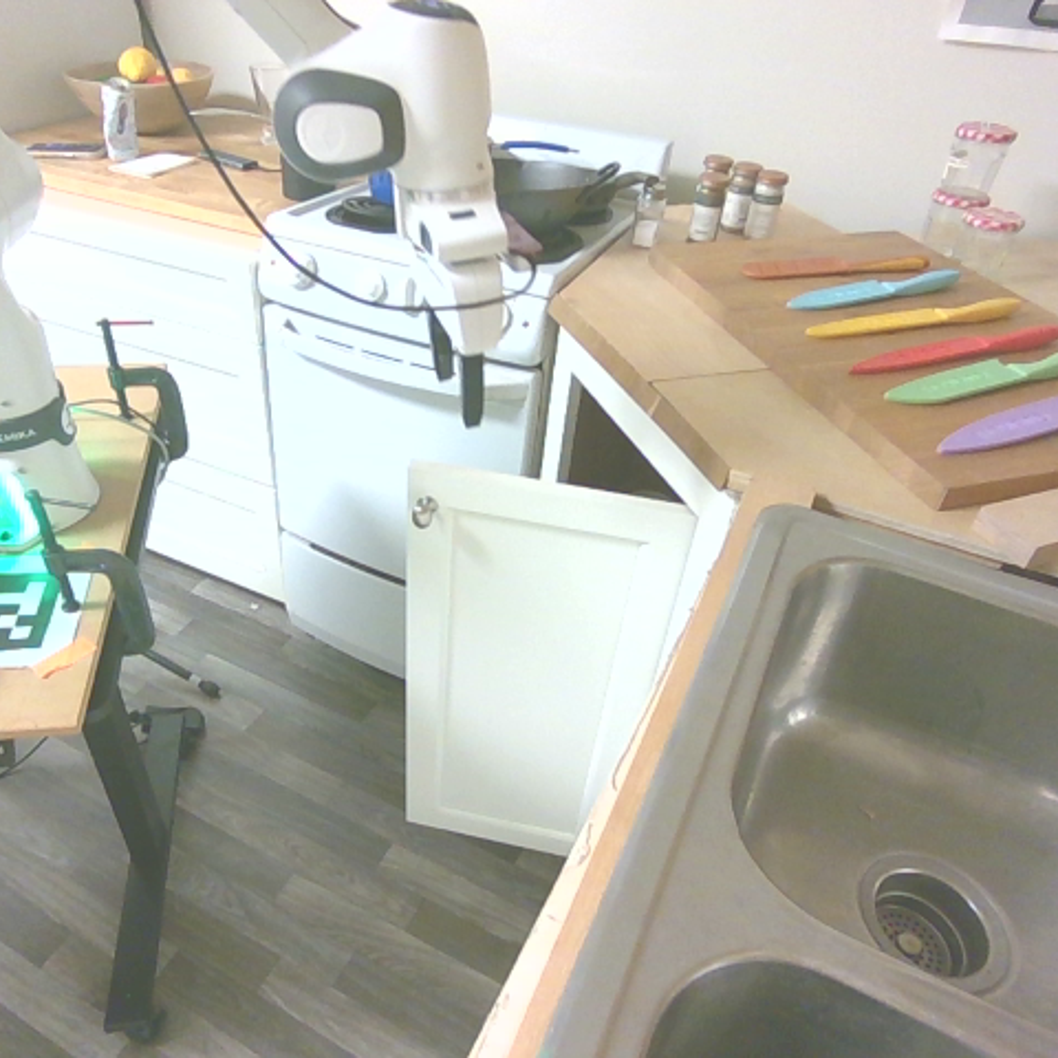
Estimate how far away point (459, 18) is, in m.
0.658
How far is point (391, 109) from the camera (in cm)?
67.6
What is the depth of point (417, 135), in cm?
69.7
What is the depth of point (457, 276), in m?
0.717
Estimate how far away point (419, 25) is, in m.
0.654
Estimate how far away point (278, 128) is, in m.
0.700
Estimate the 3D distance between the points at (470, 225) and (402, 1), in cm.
17.1
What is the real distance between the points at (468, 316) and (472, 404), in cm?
12.5
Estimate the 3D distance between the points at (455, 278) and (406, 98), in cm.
14.1
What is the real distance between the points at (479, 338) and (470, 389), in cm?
8.8
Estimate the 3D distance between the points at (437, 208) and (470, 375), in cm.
15.6
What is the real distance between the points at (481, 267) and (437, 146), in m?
0.101
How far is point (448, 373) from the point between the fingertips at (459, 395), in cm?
4.1
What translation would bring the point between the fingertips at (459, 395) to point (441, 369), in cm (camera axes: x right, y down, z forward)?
-1.8, -3.1, 2.3
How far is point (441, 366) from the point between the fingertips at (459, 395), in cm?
4.4
